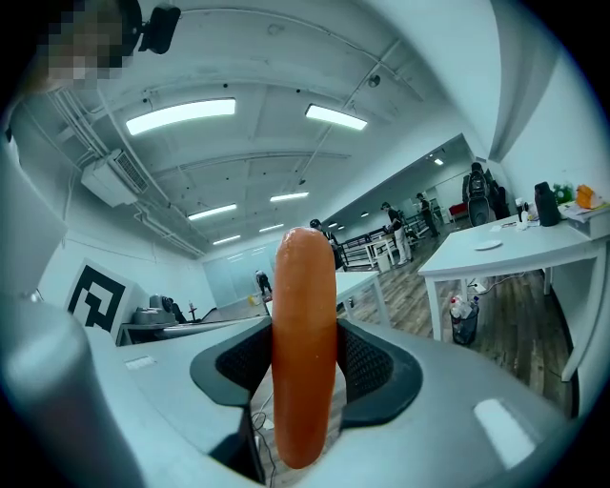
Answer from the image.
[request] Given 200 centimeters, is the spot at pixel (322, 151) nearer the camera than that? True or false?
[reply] False.
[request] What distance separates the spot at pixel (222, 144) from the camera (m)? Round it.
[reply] Roughly 2.03 meters.
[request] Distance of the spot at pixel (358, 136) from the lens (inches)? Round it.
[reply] Roughly 115 inches.
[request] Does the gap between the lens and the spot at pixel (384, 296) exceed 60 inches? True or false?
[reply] True.
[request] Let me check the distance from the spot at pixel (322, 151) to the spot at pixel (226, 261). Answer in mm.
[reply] Roughly 4914 millimeters.
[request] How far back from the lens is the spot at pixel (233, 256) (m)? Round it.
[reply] Roughly 5.17 meters.
